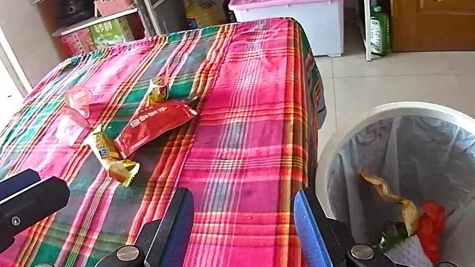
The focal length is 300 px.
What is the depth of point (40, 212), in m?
0.125
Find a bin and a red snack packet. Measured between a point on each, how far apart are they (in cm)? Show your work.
Bin: at (432, 152), depth ≈ 34.9 cm
Red snack packet: at (161, 117), depth ≈ 33.5 cm
Difference across the image ≈ 35.9 cm
Depth difference = 34.9 - 33.5 = 1.4 cm
Straight-line distance = sqrt(difference across the image^2 + depth difference^2) = sqrt(35.9^2 + 1.4^2) = 35.9 cm
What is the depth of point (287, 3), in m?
1.205
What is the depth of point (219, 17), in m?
1.643
